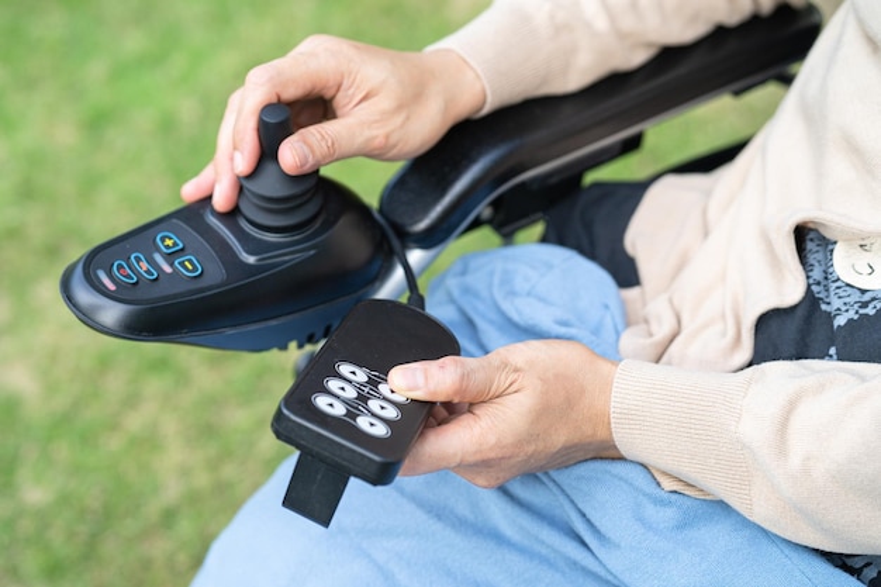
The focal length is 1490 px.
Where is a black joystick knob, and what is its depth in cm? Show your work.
Position in the image: (275, 185)
Edges: (270, 104), (283, 232)
Size in the image = √((283 - 270)² + (232 - 104)²) = 129 px
Actual size ≈ 6.9 cm
Depth = focal length · actual size / size in the image = 1490 · 6.9 / 129 = 79.7 cm
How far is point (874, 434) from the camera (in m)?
0.711
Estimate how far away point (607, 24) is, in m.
0.892
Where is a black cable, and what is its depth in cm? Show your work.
Position in the image: (403, 261)
Edges: (376, 210), (422, 308)
Size in the image = √((422 - 376)² + (308 - 210)²) = 108 px
Actual size ≈ 6.1 cm
Depth = focal length · actual size / size in the image = 1490 · 6.1 / 108 = 84.2 cm
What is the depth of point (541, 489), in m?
0.804
